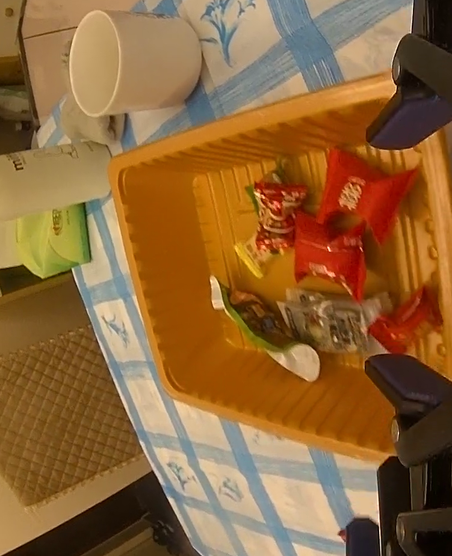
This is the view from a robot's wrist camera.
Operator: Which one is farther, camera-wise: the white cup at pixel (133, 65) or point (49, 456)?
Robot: That would be point (49, 456).
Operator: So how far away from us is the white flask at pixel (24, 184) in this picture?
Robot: 41.2 cm or so.
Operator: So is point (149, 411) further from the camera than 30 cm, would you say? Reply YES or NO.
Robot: YES.
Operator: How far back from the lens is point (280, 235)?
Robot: 31.1 cm, roughly.
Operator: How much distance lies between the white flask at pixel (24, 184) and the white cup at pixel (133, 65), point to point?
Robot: The distance is about 19.6 cm.
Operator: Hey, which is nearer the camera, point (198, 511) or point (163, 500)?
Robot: point (198, 511)
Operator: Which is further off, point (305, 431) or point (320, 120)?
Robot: Farther: point (305, 431)
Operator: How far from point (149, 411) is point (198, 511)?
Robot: Estimated: 17.9 cm.
